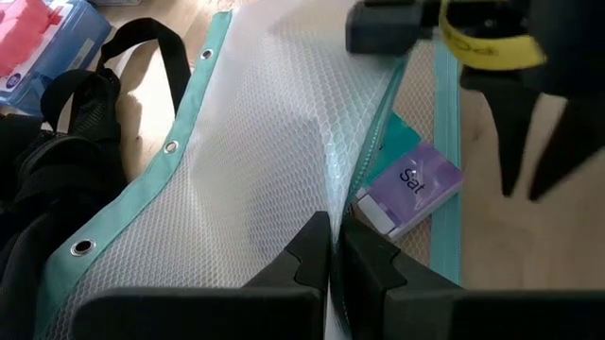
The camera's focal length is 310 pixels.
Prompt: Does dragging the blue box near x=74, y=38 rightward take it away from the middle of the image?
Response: no

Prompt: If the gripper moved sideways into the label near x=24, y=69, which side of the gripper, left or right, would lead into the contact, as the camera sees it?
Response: left

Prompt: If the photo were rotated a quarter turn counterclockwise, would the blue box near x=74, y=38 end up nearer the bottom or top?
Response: bottom

